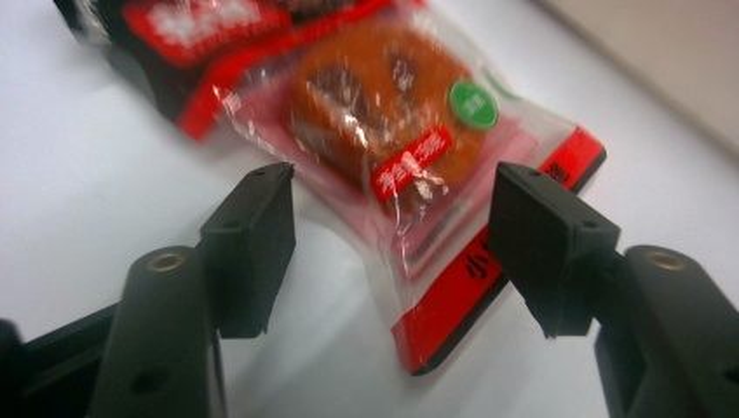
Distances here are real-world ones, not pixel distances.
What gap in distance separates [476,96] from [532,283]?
62 millimetres

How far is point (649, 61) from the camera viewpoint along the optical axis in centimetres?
15.5

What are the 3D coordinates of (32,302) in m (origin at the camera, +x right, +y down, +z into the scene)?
(-0.077, 0.021, 0.085)

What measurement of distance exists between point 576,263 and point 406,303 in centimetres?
3.9

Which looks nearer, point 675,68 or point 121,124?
point 121,124

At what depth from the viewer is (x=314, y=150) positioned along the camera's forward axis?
10.4 cm

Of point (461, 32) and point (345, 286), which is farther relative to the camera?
point (461, 32)

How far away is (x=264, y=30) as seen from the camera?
119mm

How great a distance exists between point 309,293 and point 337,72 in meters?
0.062

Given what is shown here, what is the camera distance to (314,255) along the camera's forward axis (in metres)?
0.104

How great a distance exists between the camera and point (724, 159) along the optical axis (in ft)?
0.520

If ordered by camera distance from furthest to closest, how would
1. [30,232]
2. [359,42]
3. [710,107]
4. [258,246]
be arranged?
[710,107]
[359,42]
[30,232]
[258,246]

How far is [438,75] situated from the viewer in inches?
4.55

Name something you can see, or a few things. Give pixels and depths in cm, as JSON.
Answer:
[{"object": "packet", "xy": [384, 131], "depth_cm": 10.1}]

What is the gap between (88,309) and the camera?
87 mm

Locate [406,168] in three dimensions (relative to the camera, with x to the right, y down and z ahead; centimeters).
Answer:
(1.0, -1.1, 9.7)

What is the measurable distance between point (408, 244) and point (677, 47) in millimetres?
138

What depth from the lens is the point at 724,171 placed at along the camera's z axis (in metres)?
0.157
